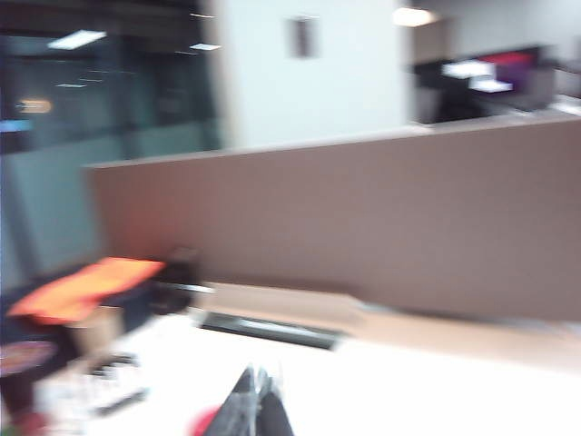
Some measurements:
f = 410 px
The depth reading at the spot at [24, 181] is 3.26 meters.
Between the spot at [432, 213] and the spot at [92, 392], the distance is 0.60 meters.
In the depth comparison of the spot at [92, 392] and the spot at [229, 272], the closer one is the spot at [92, 392].
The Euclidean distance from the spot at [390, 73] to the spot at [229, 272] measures 1.52 meters.
